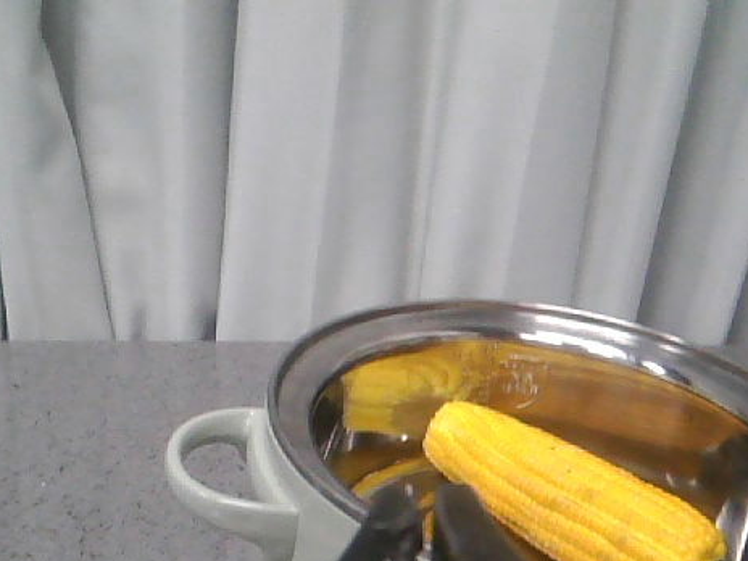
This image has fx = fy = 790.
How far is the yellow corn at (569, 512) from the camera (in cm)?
38.1
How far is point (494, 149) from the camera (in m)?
0.665
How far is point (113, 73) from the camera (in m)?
0.605
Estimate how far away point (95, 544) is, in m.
0.436
